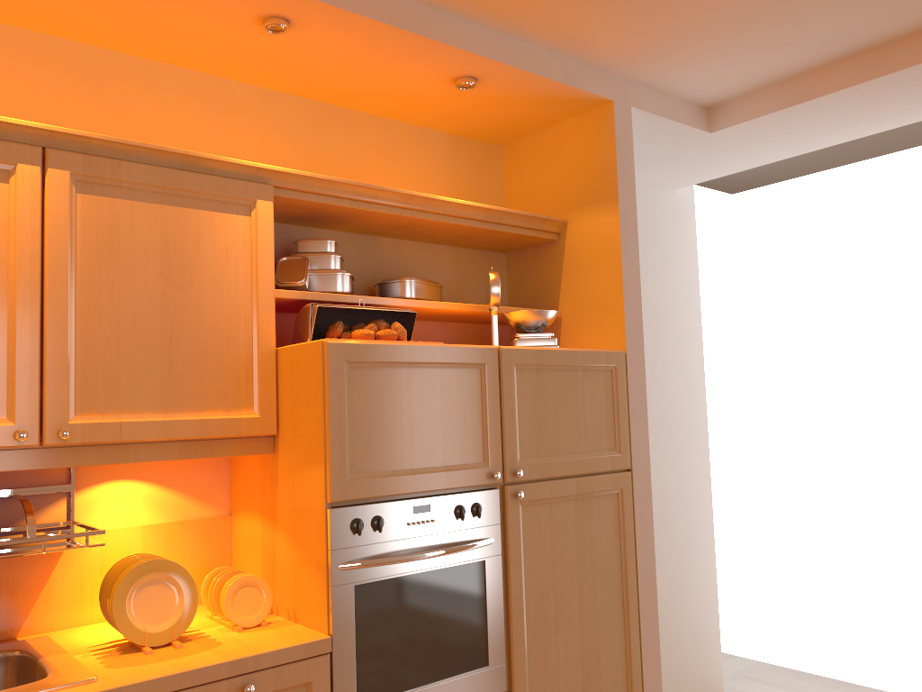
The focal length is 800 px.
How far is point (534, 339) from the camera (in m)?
2.692
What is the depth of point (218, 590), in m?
2.171
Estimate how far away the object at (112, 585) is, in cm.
200.2
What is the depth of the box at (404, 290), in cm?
280.0
